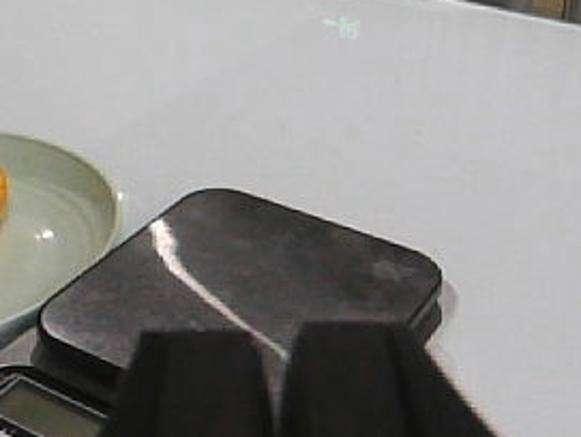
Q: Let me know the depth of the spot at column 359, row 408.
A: approx. 9.6 cm
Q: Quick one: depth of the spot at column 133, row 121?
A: approx. 68.2 cm
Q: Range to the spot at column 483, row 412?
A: approx. 45.9 cm
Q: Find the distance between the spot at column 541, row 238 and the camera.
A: approx. 58.3 cm
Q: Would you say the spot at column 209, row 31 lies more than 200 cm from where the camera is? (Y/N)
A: N
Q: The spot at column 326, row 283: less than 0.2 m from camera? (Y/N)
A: N
